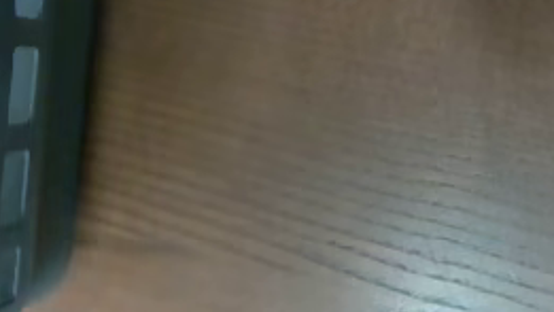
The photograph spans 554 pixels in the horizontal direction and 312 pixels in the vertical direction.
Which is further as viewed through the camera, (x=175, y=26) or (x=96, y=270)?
(x=96, y=270)

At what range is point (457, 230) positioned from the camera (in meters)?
0.262

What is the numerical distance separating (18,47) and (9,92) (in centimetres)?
1.5

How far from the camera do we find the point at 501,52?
0.250 metres

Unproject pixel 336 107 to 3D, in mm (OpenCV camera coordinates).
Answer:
(25, -19, 278)

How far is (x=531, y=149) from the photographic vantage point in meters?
0.248

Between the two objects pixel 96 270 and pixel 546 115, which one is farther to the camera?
pixel 96 270

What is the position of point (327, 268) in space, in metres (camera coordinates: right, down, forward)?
(0.022, 0.046, 0.286)

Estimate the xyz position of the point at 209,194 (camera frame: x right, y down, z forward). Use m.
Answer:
(-0.026, 0.017, 0.304)

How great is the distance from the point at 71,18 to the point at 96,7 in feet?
0.092

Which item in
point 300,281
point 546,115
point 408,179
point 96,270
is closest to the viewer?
point 546,115

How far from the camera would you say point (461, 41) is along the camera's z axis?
25.6 centimetres

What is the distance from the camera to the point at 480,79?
25.4 cm

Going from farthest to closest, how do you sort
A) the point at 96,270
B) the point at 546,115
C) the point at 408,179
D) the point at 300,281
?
the point at 96,270, the point at 300,281, the point at 408,179, the point at 546,115

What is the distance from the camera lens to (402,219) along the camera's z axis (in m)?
0.271

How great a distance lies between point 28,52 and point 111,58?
0.052 metres

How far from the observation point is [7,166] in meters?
0.267

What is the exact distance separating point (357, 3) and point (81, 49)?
112 mm

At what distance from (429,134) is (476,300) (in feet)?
0.224

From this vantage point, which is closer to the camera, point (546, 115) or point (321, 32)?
point (546, 115)

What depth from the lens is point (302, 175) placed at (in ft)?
0.939

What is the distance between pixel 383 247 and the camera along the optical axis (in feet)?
0.903

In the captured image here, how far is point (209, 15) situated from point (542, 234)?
15.9 centimetres
